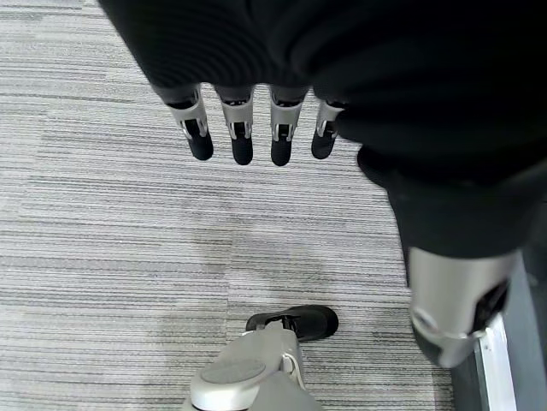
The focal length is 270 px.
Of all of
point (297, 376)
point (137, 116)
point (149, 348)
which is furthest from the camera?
point (137, 116)

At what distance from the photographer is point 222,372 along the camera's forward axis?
26.0 cm

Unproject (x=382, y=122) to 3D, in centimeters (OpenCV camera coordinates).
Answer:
(2.1, -2.0, 5.5)

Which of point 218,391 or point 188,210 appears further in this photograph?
point 188,210

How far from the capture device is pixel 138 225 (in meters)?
0.60

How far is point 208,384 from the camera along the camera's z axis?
0.24 metres

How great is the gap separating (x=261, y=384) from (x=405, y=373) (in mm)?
454

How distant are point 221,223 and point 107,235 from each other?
24.7 cm

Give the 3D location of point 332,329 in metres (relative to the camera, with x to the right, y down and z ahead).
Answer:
(0.110, 0.227, 0.563)

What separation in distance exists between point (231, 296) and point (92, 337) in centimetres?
28.0

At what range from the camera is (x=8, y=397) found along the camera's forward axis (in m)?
0.50

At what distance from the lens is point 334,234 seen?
629 millimetres

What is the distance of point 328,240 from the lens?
2.046 ft

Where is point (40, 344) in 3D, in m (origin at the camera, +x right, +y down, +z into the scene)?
(-0.471, 0.244, 0.526)

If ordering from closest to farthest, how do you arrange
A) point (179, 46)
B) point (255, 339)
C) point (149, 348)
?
point (179, 46) → point (255, 339) → point (149, 348)

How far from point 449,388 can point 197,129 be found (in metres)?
0.69

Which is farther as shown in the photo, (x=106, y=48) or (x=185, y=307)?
(x=106, y=48)

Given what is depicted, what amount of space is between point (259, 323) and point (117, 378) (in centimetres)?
29.1

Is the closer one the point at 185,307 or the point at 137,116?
the point at 185,307

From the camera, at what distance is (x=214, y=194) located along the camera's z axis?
633mm

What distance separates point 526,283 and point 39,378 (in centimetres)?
91.8

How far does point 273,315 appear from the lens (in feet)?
1.81

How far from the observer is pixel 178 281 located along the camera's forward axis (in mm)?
575
